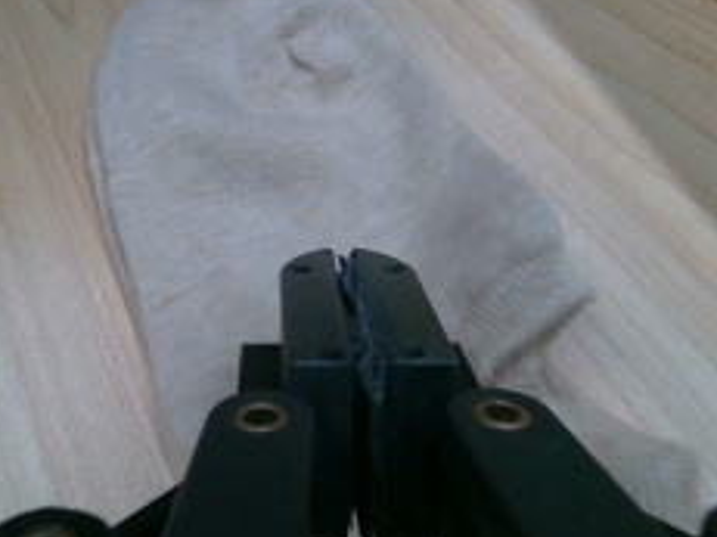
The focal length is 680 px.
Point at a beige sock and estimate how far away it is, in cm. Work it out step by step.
Location: (284, 144)
Edges: (112, 237), (480, 136)
Span in the image = √((480 − 112)² + (237 − 136)²) = 382 px
Real span ≈ 8.7 cm
Depth = focal length × real span ÷ span in the image = 680 × 8.7 ÷ 382 = 15.5 cm
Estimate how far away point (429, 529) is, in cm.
7.1
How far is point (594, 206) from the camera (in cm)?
14.8
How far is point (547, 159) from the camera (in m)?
0.154
